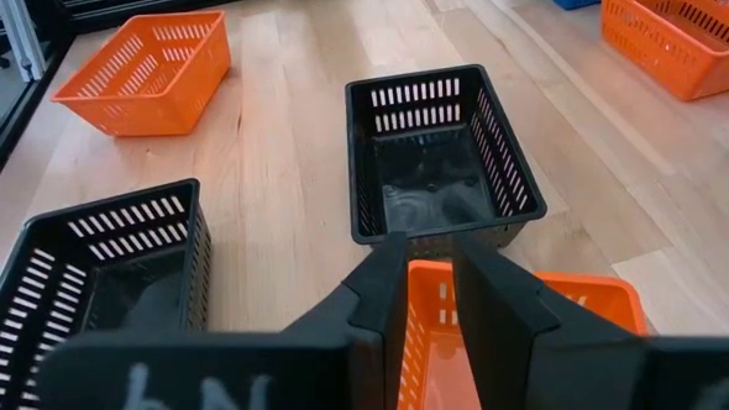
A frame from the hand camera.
What's the sideways correction so the jaws line up with the orange basket at (139, 106)?
a: right: 23.8 cm b: left: 23.8 cm
b

What depth does the camera see the orange basket at (139, 106) at?
a: 71.9 cm b: 50.3 cm c: 35.2 cm d: 24.6 cm
c

